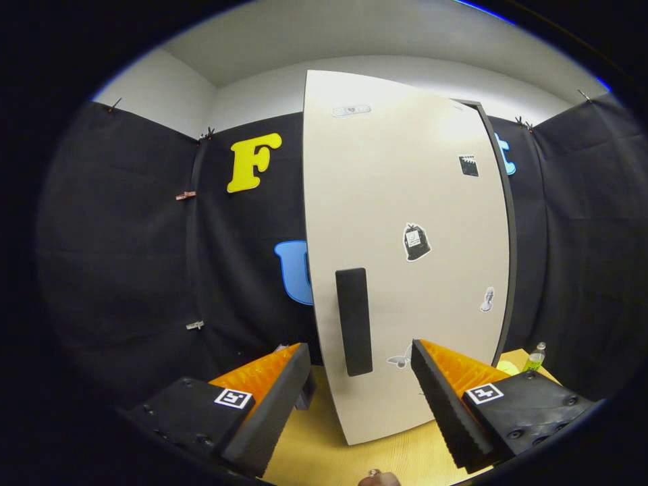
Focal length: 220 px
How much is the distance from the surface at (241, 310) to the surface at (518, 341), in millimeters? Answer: 1492
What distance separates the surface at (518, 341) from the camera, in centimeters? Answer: 74.2
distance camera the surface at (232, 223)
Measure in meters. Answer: 0.982
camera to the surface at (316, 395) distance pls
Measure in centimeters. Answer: 61.7
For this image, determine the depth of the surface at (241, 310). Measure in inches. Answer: 38.5
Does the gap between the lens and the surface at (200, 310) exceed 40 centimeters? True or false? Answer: True.
